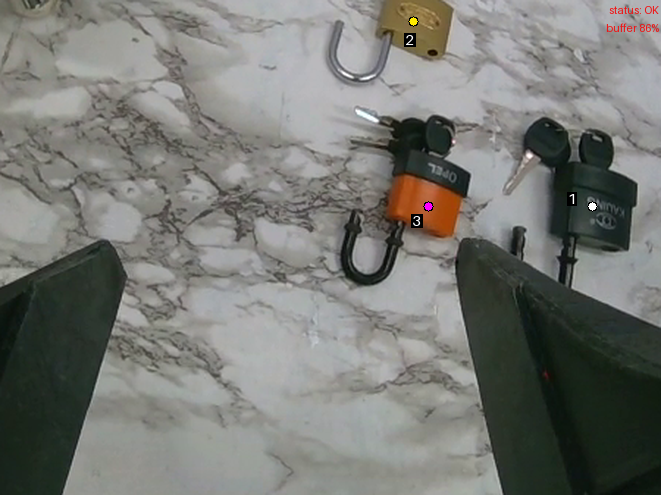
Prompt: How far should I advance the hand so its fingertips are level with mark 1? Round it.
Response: 14 centimetres

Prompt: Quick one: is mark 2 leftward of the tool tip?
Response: no

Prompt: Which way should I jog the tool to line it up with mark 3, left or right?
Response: right

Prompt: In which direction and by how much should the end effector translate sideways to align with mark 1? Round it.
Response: right: 18 centimetres

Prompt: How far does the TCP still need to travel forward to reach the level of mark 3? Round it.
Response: 12 centimetres

